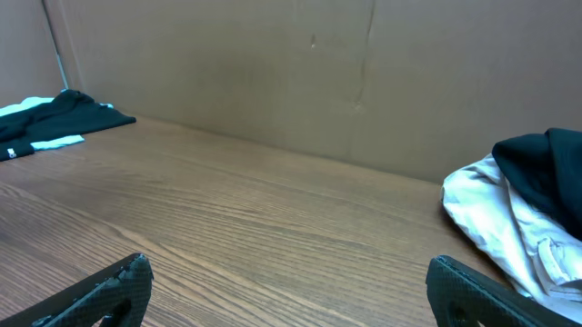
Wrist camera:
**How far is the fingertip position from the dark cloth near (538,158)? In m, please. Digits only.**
0.413

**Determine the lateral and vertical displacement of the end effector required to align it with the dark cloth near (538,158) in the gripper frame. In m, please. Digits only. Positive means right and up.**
(0.310, -0.075)

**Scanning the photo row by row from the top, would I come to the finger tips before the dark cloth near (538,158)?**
no

